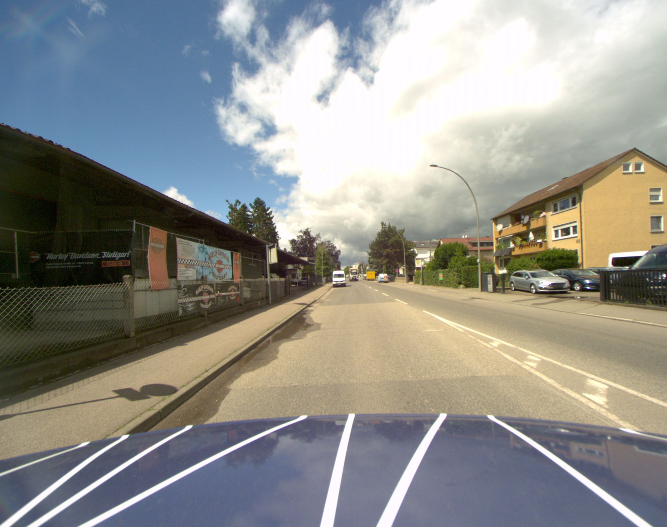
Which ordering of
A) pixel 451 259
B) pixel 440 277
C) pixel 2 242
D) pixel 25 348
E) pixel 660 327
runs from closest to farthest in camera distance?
pixel 25 348, pixel 660 327, pixel 2 242, pixel 451 259, pixel 440 277

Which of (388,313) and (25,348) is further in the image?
(388,313)

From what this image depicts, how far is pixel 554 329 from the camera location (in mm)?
7091

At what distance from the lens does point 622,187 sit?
77.7ft

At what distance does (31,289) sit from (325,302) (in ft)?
43.9

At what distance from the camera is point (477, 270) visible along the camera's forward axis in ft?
79.1

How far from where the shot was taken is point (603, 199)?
2369 cm

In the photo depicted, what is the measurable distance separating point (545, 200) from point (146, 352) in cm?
3667

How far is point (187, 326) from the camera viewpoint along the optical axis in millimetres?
7831

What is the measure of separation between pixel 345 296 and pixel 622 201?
2713cm

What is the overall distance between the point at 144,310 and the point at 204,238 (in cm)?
1073

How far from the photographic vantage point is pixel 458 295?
1929 centimetres

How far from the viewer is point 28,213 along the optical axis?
9.37m

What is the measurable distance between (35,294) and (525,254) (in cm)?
4199

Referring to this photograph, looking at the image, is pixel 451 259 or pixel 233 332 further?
pixel 451 259

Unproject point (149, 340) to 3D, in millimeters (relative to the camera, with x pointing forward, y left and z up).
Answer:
(6230, 4042, -1721)

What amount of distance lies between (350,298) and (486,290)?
10165mm

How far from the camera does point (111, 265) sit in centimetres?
718

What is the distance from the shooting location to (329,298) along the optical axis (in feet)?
71.7

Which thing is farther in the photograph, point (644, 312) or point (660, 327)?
point (644, 312)

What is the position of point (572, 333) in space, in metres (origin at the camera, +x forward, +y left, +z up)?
(6.65, -6.36, -1.86)

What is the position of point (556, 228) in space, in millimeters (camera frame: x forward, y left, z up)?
(27163, -23623, 3652)

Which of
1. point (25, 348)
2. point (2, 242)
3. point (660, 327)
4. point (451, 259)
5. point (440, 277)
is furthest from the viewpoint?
point (440, 277)
